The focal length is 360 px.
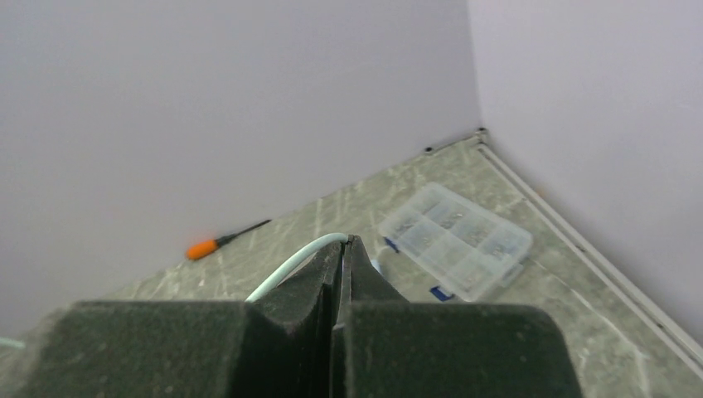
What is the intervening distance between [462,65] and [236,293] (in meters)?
0.59

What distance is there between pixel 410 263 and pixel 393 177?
0.22 metres

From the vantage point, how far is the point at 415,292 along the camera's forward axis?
0.54 m

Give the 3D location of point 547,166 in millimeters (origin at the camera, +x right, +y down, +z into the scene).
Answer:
(309, -51, 583)

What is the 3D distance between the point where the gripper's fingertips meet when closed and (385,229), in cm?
45.4

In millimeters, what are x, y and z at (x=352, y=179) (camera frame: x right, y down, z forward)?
(-11, -38, 766)

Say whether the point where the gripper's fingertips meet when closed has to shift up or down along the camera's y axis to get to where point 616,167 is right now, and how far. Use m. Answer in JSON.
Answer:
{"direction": "up", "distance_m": 0.055}

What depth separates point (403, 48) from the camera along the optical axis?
24.55 inches

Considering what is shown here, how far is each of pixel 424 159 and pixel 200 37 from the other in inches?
18.21

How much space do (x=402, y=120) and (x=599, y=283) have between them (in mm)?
426

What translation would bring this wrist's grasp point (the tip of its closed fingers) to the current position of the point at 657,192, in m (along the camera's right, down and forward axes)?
(0.334, -0.024, 0.240)

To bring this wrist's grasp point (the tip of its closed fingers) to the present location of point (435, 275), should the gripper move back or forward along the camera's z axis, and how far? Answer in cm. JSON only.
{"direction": "forward", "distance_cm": 36.3}

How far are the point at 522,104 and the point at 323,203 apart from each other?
415 millimetres

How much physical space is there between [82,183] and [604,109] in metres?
0.80

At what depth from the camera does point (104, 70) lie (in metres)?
0.53

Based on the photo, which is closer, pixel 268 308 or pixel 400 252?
pixel 268 308

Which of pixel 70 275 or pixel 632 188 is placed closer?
pixel 632 188

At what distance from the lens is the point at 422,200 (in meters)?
0.61

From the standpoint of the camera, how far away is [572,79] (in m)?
0.44

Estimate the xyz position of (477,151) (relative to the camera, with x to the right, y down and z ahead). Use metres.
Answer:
(0.239, -0.092, 0.717)

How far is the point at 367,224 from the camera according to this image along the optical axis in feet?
2.21

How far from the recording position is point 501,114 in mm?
662

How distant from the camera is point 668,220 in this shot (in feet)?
1.28

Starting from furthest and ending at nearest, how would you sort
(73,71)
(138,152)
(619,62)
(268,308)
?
(138,152)
(73,71)
(619,62)
(268,308)

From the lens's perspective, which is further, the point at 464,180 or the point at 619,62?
the point at 464,180

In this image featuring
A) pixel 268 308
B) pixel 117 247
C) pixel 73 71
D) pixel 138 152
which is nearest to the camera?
pixel 268 308

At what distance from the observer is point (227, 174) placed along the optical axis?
68.2 cm
